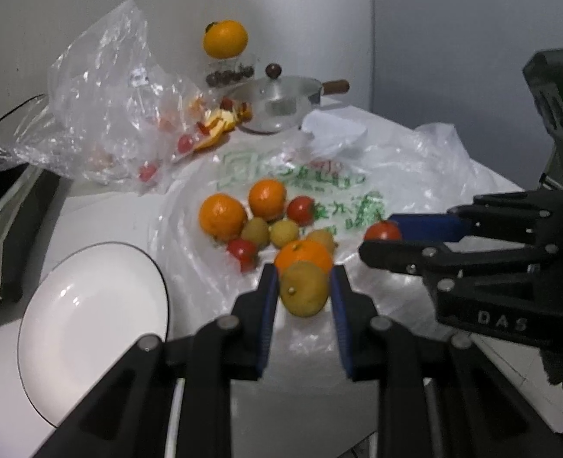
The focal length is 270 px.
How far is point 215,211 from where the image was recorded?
0.220m

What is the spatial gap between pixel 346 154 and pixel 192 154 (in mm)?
230

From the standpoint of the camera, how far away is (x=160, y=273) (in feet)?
0.602

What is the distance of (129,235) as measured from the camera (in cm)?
26.7

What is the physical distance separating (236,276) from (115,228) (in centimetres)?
19.1

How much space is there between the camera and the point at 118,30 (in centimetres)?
23.6

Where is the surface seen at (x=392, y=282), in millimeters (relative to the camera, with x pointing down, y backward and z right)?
(43, -190, 85)

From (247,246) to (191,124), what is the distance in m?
0.255

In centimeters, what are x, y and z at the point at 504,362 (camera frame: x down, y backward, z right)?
(10.2, -12.0, 15.5)

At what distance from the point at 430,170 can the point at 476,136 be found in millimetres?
310

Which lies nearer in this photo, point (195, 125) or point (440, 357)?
point (440, 357)

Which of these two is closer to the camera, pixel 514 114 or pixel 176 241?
pixel 176 241

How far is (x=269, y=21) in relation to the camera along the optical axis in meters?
0.536

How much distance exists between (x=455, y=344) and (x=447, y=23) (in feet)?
1.892

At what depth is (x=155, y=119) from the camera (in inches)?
12.58

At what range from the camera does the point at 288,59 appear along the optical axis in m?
0.632

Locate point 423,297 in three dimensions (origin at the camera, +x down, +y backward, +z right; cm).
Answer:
(5.4, -17.6, 10.6)

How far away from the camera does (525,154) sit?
0.343m

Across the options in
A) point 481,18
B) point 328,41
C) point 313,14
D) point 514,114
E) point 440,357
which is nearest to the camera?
point 440,357

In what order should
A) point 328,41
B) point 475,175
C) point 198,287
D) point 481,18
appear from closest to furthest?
point 198,287 → point 475,175 → point 481,18 → point 328,41

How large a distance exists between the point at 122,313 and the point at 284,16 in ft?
2.442

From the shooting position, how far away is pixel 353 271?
0.204 metres

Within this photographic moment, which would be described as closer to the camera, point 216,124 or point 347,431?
point 347,431
